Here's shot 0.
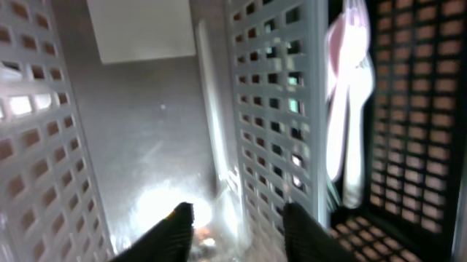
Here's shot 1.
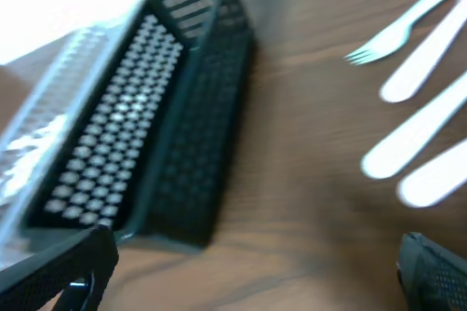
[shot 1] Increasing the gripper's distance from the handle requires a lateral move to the left.
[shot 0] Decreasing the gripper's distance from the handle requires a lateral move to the right.
